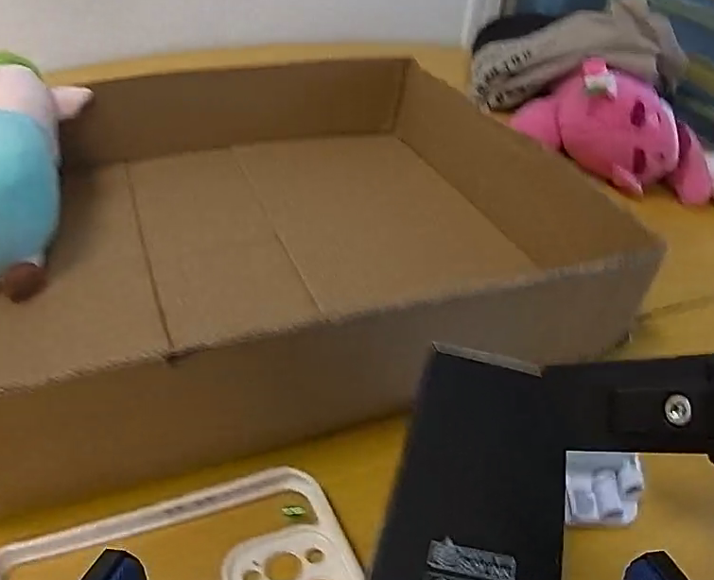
[INFO] viewer distance to pixel 546,124: 60.0 cm
[INFO] pixel 117,16 observed depth: 80.7 cm
[INFO] more remote of pixel 148,463 and pixel 369,217: pixel 369,217
[INFO] 3D distance between pixel 369,217 and pixel 148,463: 26.3 cm
[INFO] pixel 400,401 camera distance: 27.0 cm
[INFO] pixel 136,545 to pixel 546,124 dist: 56.9 cm
